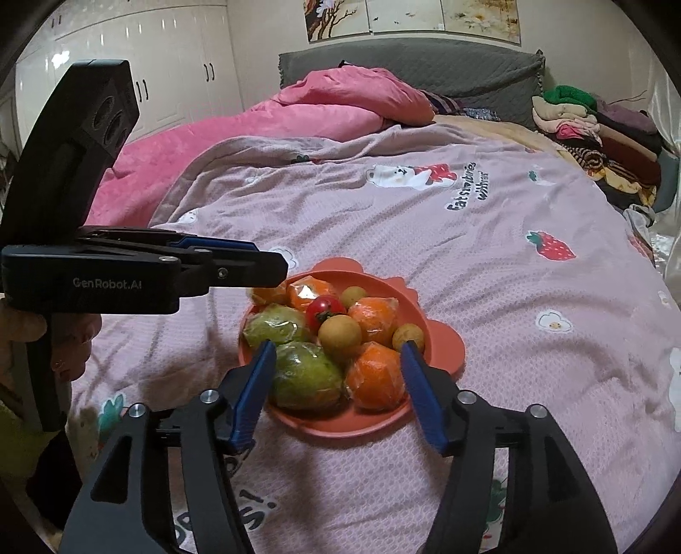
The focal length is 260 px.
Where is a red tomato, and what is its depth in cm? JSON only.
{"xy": [324, 306], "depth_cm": 17.1}
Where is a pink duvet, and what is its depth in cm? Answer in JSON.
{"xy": [348, 102], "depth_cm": 73.1}
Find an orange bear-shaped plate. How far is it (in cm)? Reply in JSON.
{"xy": [351, 425], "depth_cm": 13.9}
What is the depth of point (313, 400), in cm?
14.3
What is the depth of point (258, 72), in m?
1.92
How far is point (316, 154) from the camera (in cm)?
47.0
